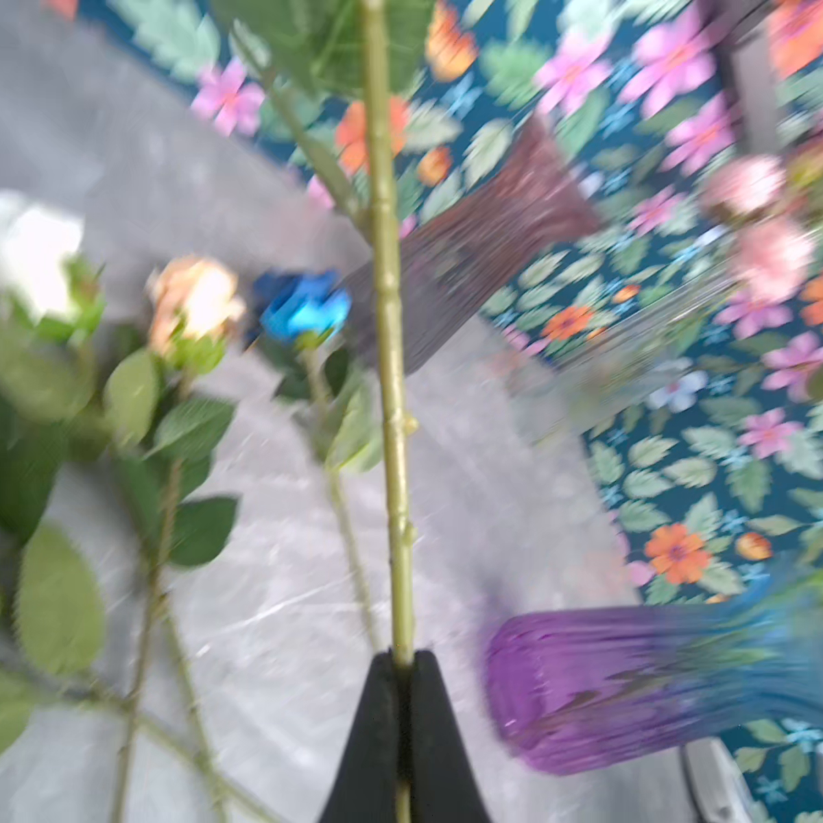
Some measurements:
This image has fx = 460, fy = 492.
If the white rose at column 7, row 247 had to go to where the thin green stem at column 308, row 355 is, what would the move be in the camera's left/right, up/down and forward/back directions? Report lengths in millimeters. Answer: right 97, down 26 and forward 132
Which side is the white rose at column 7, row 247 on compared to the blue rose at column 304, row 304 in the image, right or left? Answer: left
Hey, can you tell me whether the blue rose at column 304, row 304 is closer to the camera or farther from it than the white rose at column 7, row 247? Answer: farther
